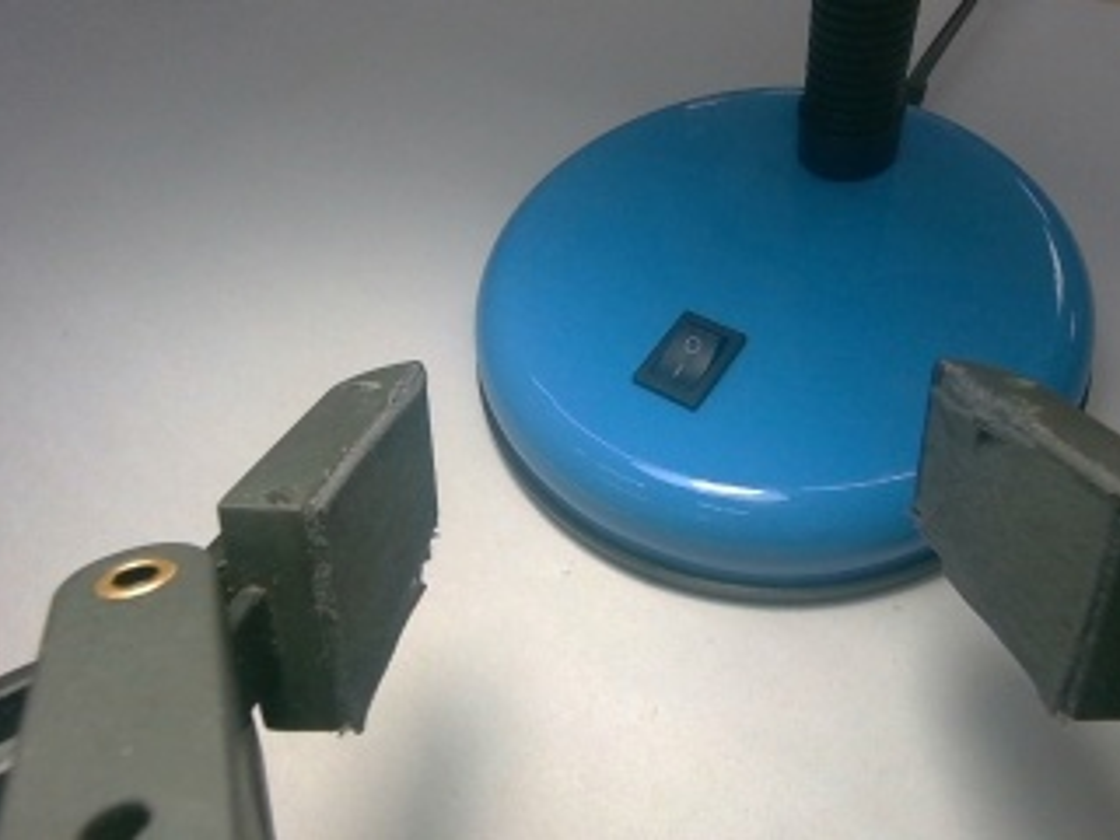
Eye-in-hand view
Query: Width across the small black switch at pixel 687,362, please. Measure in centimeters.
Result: I'd estimate 1.4 cm.
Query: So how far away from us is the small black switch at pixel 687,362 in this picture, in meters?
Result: About 0.154 m from the camera.
